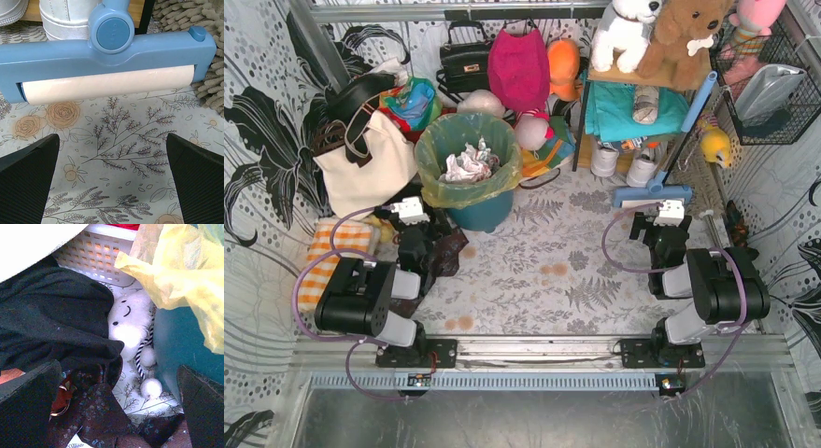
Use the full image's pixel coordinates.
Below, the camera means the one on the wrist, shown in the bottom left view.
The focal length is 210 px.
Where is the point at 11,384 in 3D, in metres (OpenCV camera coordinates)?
(-0.048, 0.023, 0.100)

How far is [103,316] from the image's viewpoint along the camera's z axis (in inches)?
8.37

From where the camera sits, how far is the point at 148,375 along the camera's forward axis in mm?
223

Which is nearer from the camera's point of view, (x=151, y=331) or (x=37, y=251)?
(x=37, y=251)

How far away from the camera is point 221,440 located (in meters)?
0.082

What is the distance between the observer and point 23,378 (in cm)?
10.8

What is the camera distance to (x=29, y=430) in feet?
0.340

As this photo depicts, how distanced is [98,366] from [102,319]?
0.162 feet

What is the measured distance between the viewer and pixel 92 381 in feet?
0.628

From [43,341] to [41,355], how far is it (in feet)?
0.039

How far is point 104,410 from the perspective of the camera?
18.3 cm

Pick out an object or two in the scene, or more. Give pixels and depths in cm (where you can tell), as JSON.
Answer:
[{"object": "white basket", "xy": [93, 250], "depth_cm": 23.4}, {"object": "teal bin wall", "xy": [190, 352]}, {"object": "white plush toy", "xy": [128, 323]}]

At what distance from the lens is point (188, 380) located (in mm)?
124

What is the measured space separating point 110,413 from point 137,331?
0.082 metres

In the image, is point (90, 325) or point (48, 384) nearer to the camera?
point (48, 384)

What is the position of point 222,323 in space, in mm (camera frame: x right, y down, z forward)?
(38, -4, 71)

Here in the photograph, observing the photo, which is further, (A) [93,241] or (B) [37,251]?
(A) [93,241]

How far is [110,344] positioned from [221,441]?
0.109 m
